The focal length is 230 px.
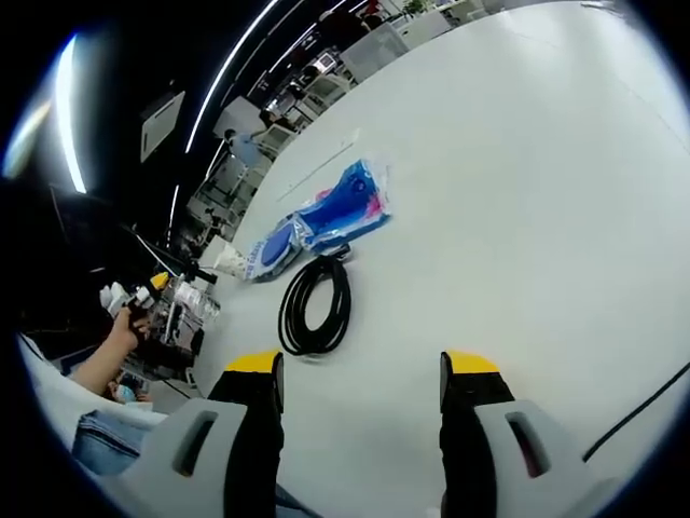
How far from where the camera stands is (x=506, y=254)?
0.419 feet

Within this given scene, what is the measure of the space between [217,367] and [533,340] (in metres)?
0.570

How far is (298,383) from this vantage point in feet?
0.678

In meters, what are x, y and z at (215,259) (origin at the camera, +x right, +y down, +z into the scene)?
(-1.462, 0.067, 2.028)

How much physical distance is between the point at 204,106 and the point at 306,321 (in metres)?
5.278

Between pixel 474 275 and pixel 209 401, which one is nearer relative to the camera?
pixel 209 401

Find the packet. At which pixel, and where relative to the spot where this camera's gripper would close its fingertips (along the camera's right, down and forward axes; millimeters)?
[323, 219], offset (-54, -99, 166)

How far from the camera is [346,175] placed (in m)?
0.246

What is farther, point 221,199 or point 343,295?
point 221,199

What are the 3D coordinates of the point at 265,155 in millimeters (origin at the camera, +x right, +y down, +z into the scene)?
(-1560, -1670, 3441)

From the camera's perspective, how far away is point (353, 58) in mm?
1116

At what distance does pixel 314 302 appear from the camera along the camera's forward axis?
25.2 cm

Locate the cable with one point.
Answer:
[315,307]

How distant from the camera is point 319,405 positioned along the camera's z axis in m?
0.173

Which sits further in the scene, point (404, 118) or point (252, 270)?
point (252, 270)

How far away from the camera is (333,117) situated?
2.298 ft

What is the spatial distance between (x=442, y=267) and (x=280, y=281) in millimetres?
260

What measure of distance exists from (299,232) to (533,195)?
274 mm

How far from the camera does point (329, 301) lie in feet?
0.767
